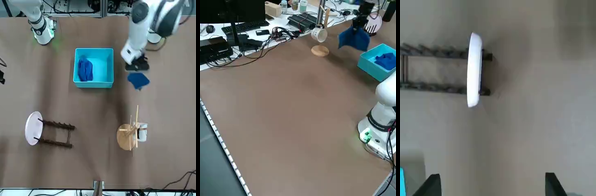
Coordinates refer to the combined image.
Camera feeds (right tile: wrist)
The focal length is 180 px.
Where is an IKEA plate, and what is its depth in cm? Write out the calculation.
Location: (475, 69)
Edges: (472, 106), (475, 33)
Apparent size = √((475 - 472)² + (106 - 33)²) = 73 px
Real size ≈ 16.3 cm
Depth = focal length × real size / apparent size = 180 × 16.3 / 73 = 40.2 cm
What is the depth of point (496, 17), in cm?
53.2
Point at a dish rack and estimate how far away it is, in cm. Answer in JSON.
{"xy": [426, 87], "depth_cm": 54.5}
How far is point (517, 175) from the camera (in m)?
0.592
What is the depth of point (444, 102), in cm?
56.2
